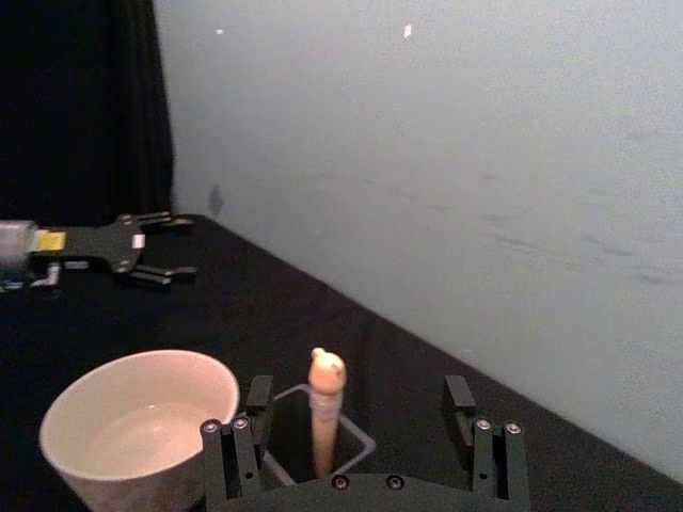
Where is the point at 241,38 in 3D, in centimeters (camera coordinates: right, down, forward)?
(-16.5, -36.9, 70.8)

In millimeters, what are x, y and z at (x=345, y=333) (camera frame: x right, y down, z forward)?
(8, 99, 542)

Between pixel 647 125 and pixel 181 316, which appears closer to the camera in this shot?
pixel 647 125

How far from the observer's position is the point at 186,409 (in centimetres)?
36.7

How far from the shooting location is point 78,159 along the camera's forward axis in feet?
3.037

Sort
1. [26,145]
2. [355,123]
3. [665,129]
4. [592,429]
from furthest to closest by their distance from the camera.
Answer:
[26,145]
[355,123]
[592,429]
[665,129]

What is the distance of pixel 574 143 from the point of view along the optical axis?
14.53 inches

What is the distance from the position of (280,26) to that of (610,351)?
23.70 inches

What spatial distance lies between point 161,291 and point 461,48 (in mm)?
391

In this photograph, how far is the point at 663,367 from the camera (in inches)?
14.03

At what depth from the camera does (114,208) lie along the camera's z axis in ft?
3.320

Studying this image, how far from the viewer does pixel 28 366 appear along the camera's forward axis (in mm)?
444

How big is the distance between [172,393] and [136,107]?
0.793 m

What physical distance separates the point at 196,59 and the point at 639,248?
0.822m

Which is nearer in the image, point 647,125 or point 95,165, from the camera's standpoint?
point 647,125

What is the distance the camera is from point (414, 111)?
0.486 metres

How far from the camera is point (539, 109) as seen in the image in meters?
0.385

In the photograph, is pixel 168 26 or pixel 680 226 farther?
pixel 168 26

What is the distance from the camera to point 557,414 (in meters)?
0.435

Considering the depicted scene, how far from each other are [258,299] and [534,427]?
0.385 metres

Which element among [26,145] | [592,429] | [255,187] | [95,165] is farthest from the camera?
[95,165]

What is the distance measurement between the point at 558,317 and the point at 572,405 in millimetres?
94

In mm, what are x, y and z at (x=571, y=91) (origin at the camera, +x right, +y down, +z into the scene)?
(202, -144, 362)
